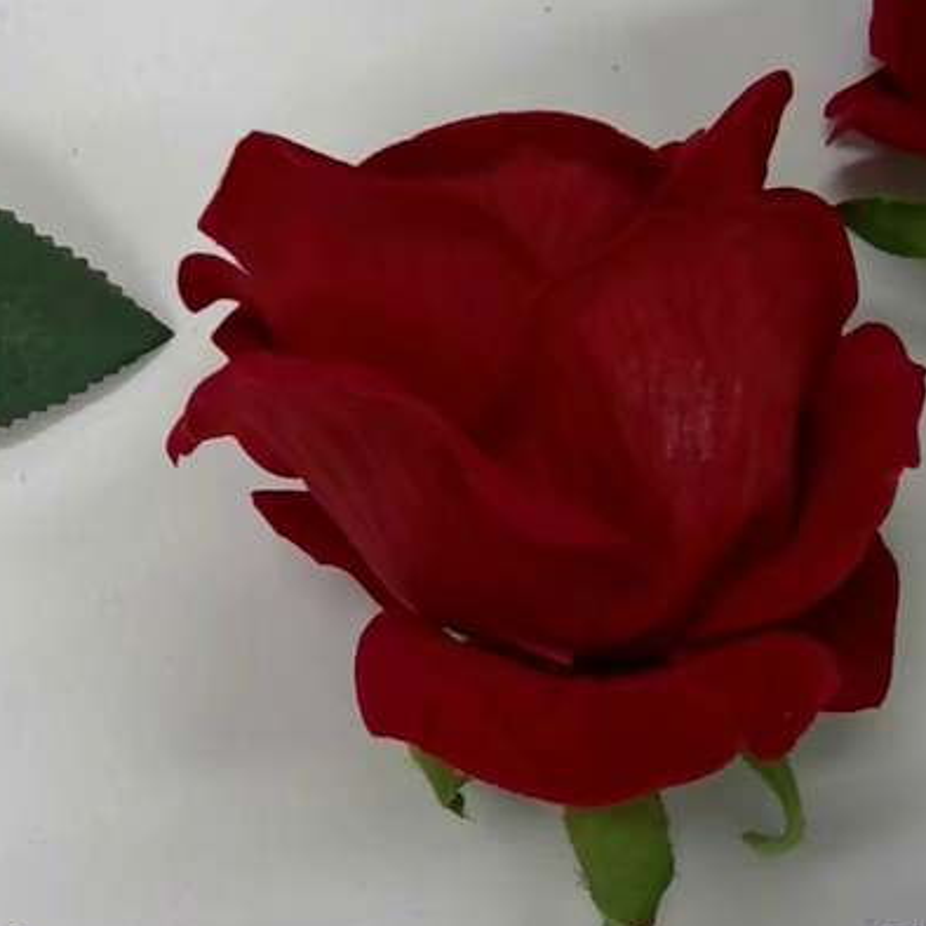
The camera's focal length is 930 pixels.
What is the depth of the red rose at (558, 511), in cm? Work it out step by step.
Physical size ≈ 6.7 cm
Opposite edges: (512, 114), (593, 805)
Size in pixels = √((593 − 512)² + (805 − 114)²) = 696 px
Depth = focal length × physical size / size in pixels = 930 × 6.7 / 696 = 9.0 cm
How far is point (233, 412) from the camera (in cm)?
9.2
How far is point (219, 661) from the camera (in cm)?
14.7
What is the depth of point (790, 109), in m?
0.151
